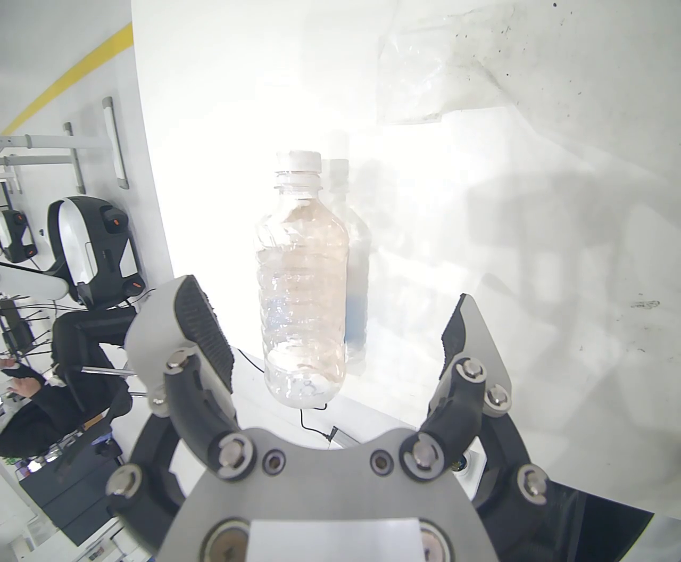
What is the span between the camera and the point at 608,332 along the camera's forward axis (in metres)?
0.130

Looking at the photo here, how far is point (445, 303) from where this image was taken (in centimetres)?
17.2

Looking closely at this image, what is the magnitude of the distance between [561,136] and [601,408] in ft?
0.530

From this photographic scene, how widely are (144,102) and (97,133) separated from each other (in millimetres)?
1787

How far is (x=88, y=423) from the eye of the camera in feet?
4.144

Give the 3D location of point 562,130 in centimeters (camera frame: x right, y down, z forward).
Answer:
(11.3, -7.5, 11.5)

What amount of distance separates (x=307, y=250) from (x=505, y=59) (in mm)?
144

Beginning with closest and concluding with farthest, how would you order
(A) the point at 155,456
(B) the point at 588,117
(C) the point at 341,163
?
1. (A) the point at 155,456
2. (B) the point at 588,117
3. (C) the point at 341,163

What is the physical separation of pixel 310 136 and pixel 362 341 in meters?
0.165

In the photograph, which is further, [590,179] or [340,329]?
[340,329]

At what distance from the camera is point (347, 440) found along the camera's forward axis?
46.36 inches

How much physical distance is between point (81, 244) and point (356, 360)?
71.33 inches

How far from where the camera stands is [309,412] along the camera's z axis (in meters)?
1.270

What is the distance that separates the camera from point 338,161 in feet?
0.581

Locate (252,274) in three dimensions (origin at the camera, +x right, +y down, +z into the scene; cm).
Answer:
(-8.0, -0.8, 25.8)

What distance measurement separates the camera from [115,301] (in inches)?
59.84

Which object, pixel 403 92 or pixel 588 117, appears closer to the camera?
pixel 588 117

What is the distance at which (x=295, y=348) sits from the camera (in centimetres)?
18.0

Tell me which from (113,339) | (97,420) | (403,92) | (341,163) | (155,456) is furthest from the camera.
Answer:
(113,339)

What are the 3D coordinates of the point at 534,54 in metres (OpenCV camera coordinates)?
(0.098, -0.110, 0.110)

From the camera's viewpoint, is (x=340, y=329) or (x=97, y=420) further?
(x=97, y=420)

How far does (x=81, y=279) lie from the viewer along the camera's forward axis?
1.374 meters

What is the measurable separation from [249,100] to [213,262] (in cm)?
16.5
